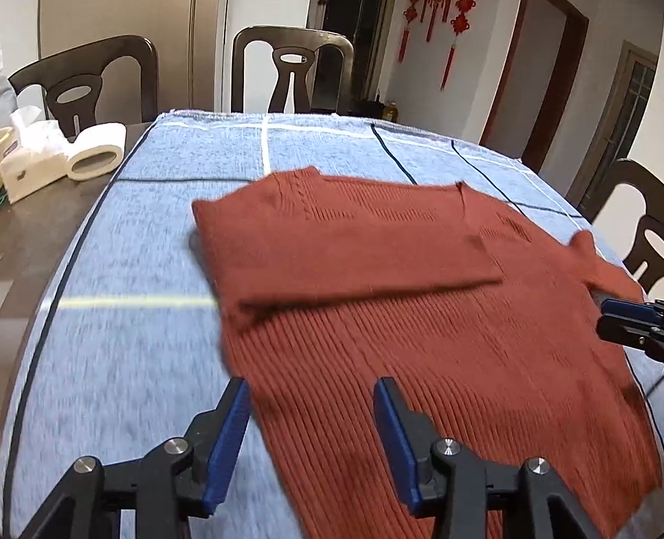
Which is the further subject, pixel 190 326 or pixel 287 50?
pixel 287 50

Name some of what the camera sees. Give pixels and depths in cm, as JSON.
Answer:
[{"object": "rust-red knit sweater", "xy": [419, 316], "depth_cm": 19.9}, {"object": "blue checked tablecloth", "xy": [131, 265], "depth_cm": 19.1}]

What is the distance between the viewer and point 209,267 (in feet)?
0.631

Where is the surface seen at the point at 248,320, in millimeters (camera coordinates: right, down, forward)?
(-45, 27, 169)

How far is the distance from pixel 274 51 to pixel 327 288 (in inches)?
39.88

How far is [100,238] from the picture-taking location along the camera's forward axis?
0.203 metres

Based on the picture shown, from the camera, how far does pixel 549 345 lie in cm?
19.8

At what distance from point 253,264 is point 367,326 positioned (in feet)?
0.261

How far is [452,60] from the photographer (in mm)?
2114

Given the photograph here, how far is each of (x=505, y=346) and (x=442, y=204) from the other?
0.188 metres

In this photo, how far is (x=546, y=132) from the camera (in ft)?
7.724

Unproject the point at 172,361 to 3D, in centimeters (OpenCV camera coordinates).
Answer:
(-8.3, 4.7, 14.8)

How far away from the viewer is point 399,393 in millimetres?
101

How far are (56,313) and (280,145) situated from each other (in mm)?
315

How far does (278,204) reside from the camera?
259mm

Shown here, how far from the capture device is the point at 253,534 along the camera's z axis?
0.096 meters

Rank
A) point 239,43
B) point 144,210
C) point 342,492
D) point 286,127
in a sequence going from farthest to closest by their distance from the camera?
1. point 239,43
2. point 286,127
3. point 144,210
4. point 342,492

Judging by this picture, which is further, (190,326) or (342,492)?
(190,326)
